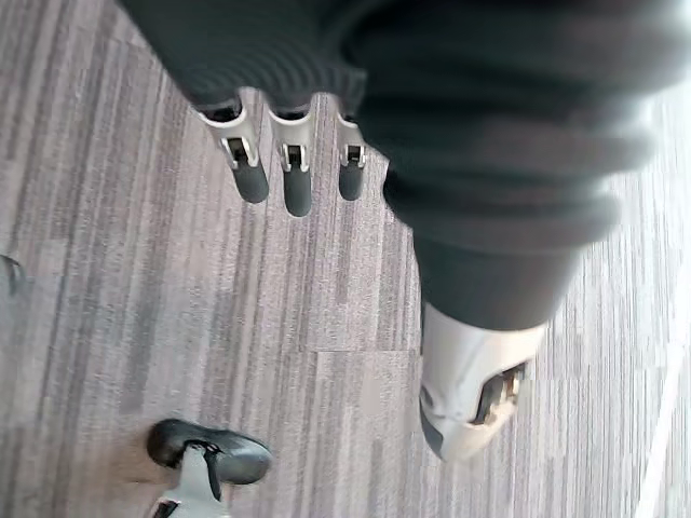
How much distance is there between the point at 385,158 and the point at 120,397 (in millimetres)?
599

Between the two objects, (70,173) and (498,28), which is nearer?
(498,28)

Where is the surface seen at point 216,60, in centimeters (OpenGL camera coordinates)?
(-2.9, 4.4, -6.9)

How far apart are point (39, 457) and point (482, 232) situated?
67.3 centimetres

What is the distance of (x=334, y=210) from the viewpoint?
63.6 centimetres

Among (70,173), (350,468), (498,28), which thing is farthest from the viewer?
(350,468)

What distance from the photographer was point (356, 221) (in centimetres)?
65.7

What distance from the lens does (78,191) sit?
48.0 centimetres

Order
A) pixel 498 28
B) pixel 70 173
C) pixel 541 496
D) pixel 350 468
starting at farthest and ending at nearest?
pixel 541 496, pixel 350 468, pixel 70 173, pixel 498 28

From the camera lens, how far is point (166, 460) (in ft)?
1.644

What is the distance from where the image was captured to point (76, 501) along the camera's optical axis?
468 millimetres

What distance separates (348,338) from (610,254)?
3.310 ft

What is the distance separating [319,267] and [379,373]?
0.839ft

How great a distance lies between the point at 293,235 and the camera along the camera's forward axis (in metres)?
0.602

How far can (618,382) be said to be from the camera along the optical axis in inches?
44.07

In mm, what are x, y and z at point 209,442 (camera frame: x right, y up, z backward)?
(-230, -281, -521)

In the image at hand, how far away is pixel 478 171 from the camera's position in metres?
0.060

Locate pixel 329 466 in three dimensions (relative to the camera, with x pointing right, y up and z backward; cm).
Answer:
(-4.6, -38.0, -62.1)

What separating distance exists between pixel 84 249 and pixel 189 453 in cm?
34.5

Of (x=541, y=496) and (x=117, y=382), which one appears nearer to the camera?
(x=117, y=382)

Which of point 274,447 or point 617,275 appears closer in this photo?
point 274,447

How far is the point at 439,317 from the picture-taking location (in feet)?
0.279

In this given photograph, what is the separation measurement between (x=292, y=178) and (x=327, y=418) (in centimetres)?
56.2
